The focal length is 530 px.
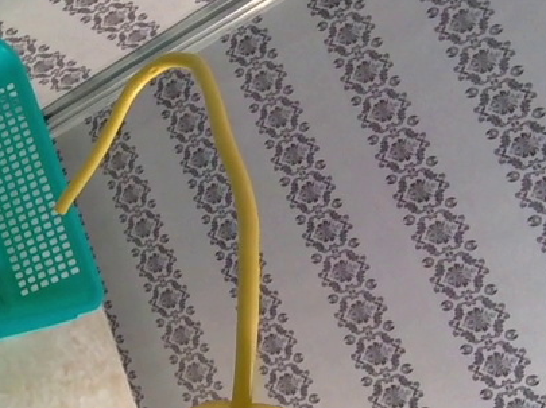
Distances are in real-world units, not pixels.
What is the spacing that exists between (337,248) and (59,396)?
0.406 m

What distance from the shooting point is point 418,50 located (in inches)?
28.52

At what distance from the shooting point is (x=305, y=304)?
2.446 ft

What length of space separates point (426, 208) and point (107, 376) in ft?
1.595

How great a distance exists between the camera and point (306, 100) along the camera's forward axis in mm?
767

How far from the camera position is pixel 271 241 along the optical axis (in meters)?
0.767

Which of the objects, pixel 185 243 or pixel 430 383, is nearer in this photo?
pixel 430 383

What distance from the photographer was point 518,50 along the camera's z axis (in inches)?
27.11

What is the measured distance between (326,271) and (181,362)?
0.267 metres

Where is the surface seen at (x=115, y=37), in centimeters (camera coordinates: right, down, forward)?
(-23.1, -24.3, 77.4)

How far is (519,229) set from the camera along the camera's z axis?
2.202 feet

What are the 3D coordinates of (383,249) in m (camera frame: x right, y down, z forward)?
(0.147, 0.062, 0.719)

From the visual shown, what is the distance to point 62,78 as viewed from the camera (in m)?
0.812

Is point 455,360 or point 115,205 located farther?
point 115,205

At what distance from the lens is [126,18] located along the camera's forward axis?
74.4 cm

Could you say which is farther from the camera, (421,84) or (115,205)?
(115,205)

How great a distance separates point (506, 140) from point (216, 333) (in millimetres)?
471

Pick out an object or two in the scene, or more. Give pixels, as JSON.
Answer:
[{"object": "yellow cable", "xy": [251, 288]}]
